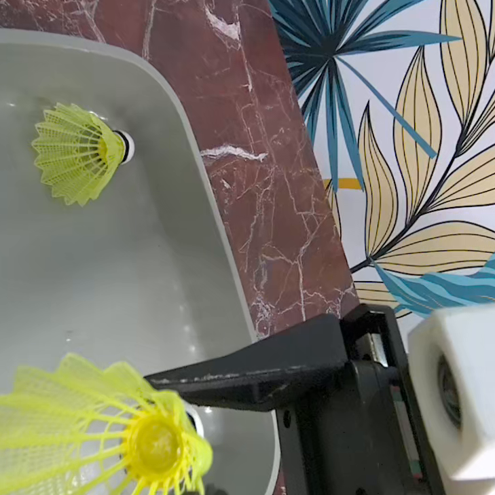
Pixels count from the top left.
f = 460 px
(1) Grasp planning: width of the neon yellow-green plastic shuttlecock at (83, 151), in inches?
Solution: ~2.4 in
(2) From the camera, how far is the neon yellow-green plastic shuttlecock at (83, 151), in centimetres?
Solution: ~33.3 cm
